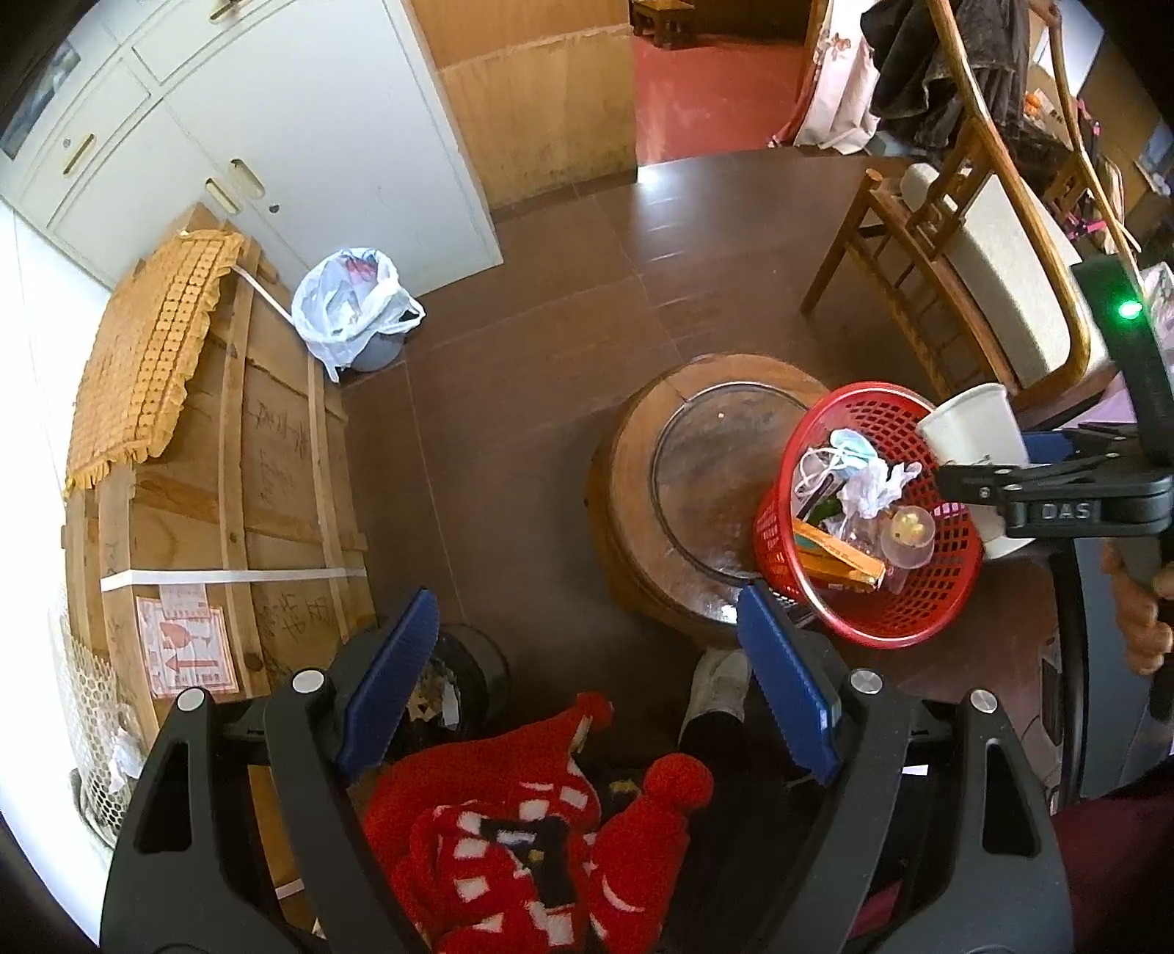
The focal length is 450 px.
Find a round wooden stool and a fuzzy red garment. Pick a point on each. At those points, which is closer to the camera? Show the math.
Round wooden stool: pixel (679, 481), depth: about 49.0 cm
Fuzzy red garment: pixel (454, 820), depth: about 29.5 cm
Compare the depths: 29.5 < 49.0
Closer to the camera: fuzzy red garment
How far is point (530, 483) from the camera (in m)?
0.918
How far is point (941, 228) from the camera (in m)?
0.454
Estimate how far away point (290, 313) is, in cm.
79.3
